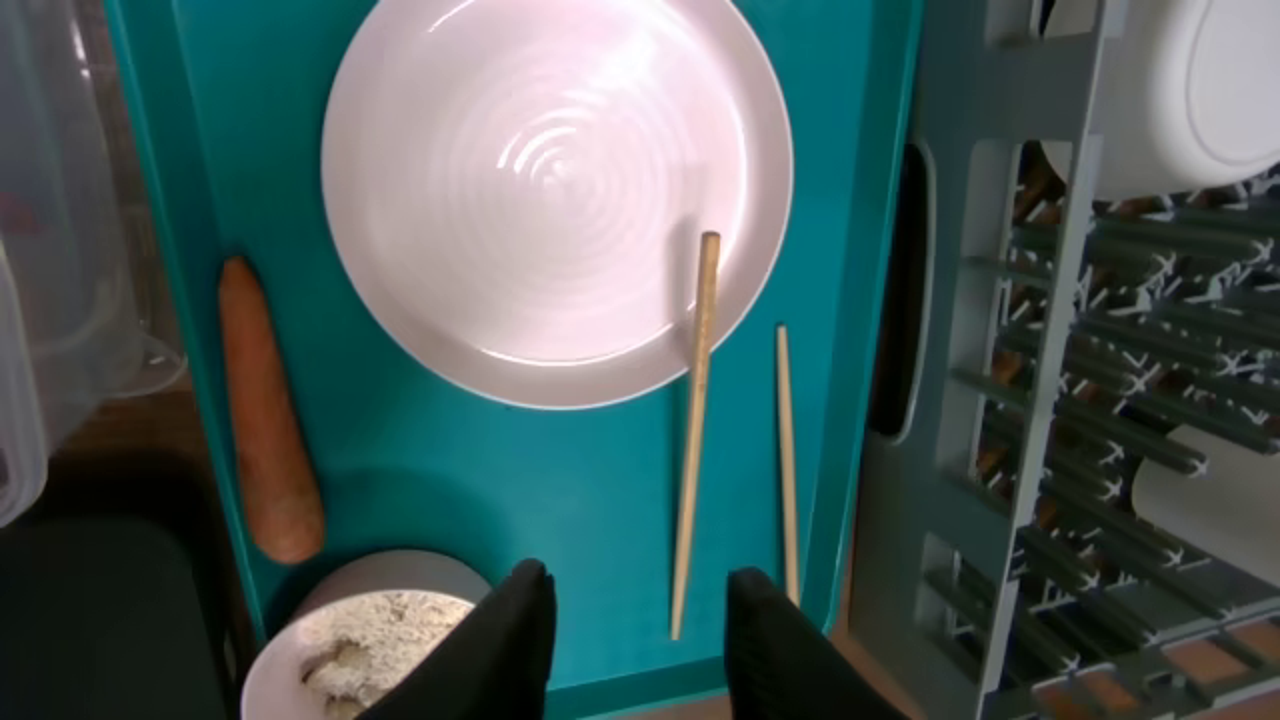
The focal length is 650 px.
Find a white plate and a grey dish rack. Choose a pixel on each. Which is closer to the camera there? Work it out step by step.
White plate: at (557, 131), depth ≈ 26.6 cm
Grey dish rack: at (1095, 579), depth ≈ 31.0 cm
Compare the depths: 26.6 < 31.0
Answer: white plate
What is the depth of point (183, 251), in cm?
23.6
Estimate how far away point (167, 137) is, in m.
0.226
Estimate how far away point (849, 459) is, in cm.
35.0
